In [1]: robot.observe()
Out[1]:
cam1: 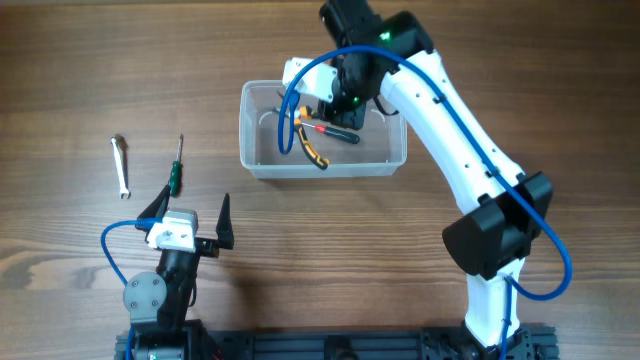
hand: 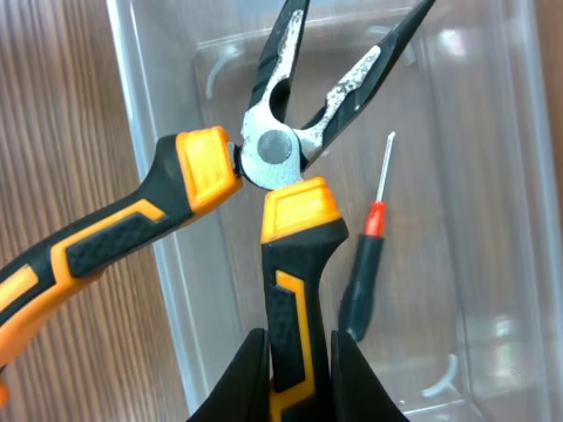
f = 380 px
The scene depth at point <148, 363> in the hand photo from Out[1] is 11.3 inches.
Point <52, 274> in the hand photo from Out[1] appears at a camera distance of 3.6 inches.
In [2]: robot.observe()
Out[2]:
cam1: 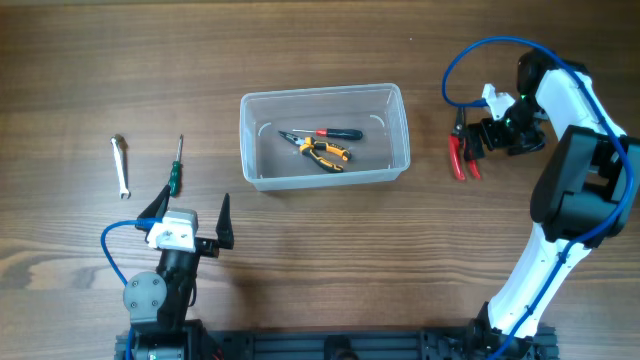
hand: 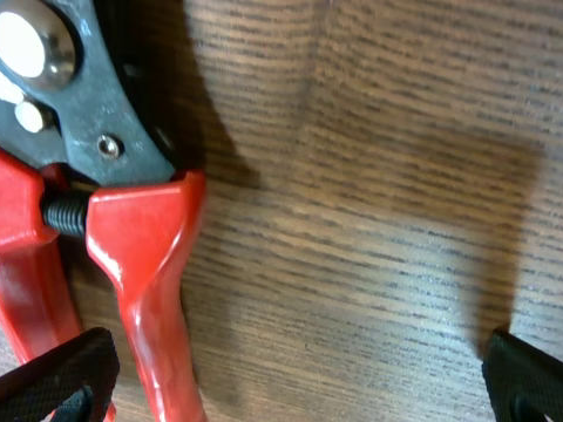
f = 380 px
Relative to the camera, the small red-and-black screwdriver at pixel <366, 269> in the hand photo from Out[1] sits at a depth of 10.1 inches.
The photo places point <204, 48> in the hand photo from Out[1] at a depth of 10.4 inches.
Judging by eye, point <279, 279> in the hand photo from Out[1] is 3.5 inches from the camera.
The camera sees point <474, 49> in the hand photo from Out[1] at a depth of 10.1 inches.
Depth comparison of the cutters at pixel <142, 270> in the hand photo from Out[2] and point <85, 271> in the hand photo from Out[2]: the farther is point <85, 271> in the hand photo from Out[2].
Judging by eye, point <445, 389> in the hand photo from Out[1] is 11.0 inches from the camera.
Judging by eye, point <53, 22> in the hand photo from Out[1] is 10.5 inches from the camera.
